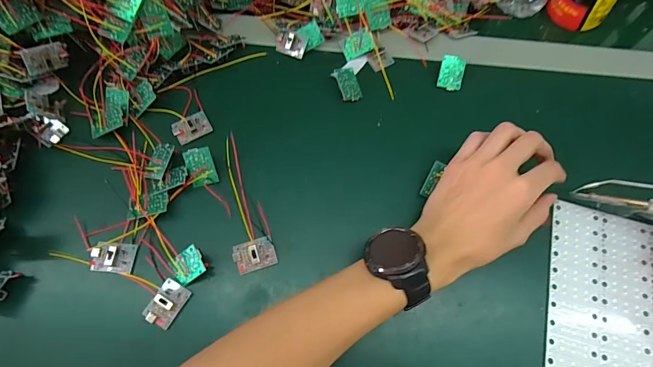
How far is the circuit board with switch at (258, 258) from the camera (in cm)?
33.6
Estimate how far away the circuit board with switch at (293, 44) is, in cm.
42.5
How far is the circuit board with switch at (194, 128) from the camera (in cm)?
38.2
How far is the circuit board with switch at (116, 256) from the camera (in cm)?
32.9
